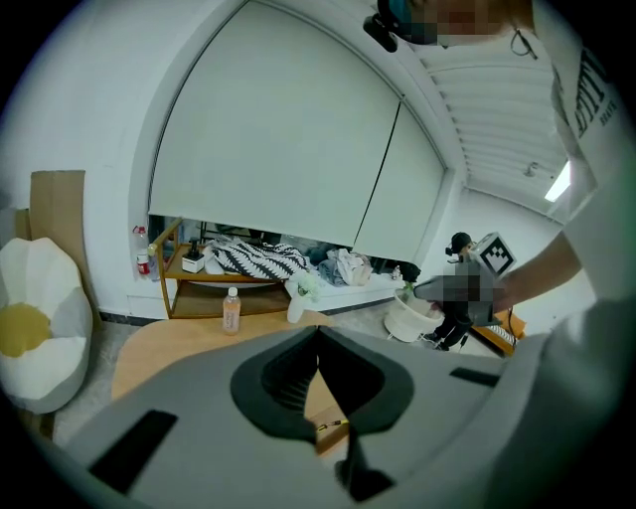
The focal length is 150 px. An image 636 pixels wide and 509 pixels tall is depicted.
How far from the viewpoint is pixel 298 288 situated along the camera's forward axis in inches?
26.72

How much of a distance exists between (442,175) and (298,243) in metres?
2.986

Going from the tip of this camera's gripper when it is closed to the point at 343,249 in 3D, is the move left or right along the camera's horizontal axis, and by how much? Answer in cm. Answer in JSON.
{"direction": "right", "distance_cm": 25.2}

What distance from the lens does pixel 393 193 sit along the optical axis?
64.03 inches

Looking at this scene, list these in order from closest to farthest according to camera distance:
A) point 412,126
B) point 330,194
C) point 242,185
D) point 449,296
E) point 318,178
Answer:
point 449,296, point 242,185, point 318,178, point 330,194, point 412,126

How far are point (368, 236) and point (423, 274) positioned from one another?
2.081m

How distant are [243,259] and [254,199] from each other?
0.559 m

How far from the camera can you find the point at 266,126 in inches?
30.78

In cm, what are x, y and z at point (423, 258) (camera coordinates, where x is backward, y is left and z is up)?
(-251.9, -200.5, -9.3)

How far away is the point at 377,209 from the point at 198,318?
178.1 cm

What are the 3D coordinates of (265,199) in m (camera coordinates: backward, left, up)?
(-0.990, 0.369, 0.386)

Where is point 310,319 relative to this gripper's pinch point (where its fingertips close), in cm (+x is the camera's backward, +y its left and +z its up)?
(-69.2, 5.2, -31.5)

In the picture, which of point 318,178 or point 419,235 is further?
point 419,235

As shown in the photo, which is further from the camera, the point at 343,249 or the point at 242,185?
the point at 343,249

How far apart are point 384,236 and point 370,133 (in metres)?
1.203

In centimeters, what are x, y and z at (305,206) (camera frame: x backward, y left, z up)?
(-116.3, 10.2, 38.2)

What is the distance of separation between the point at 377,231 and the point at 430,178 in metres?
1.518

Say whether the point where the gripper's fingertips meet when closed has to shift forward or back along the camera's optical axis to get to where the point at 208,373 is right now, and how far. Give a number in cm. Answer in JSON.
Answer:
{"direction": "back", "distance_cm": 6.4}

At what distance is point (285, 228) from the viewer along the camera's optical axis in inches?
45.37

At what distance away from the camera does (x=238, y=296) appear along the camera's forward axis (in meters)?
0.816

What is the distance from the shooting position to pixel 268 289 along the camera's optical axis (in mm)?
963

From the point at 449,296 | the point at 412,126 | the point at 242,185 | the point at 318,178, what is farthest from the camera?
the point at 412,126

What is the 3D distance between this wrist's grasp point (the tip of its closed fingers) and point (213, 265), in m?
0.653

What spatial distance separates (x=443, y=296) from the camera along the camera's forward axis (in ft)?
0.715

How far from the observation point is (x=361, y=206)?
1.460 metres

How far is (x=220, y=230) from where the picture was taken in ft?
4.431

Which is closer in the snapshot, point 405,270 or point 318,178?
point 318,178
